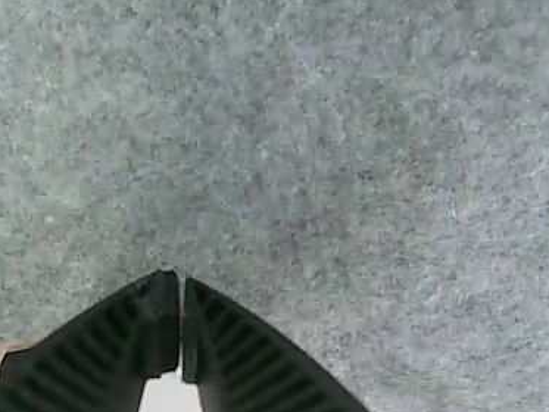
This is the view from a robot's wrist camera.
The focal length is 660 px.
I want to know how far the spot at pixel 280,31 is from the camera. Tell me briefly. The distance between the lens and the spot at pixel 280,31 is 19.0 centimeters.
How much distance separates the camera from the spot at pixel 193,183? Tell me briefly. The distance between the lens and the spot at pixel 193,183 is 20.8 centimeters.
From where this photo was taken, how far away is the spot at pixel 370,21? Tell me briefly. Along the camera's viewing axis, the spot at pixel 370,21 is 19.0 centimeters out.
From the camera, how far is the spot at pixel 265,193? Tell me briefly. Along the camera's viewing axis, the spot at pixel 265,193 is 21.2 centimeters out.
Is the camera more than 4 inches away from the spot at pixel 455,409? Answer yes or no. yes
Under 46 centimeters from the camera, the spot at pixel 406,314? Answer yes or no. yes
